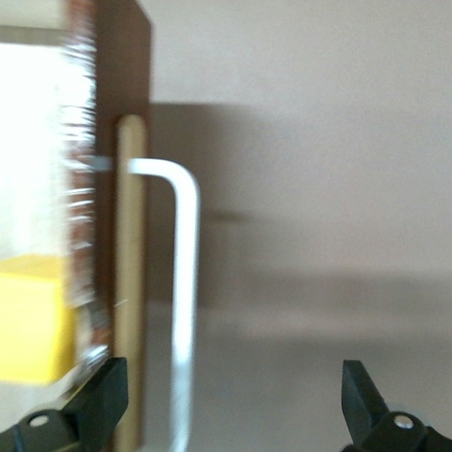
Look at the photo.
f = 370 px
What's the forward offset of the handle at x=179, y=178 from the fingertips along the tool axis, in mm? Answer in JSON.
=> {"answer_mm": 20}
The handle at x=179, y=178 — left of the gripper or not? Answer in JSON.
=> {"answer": true}
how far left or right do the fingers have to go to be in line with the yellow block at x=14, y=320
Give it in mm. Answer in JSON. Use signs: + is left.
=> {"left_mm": 102}
